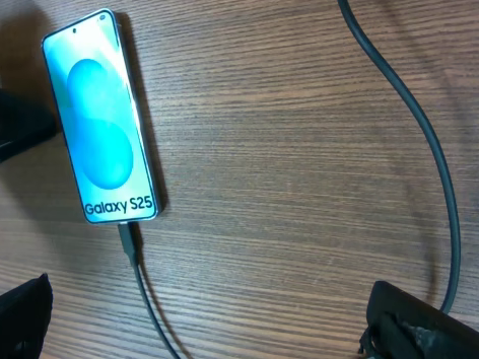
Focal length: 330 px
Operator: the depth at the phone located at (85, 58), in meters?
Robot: 0.230 m
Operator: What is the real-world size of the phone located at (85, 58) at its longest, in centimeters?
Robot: 14.5 cm
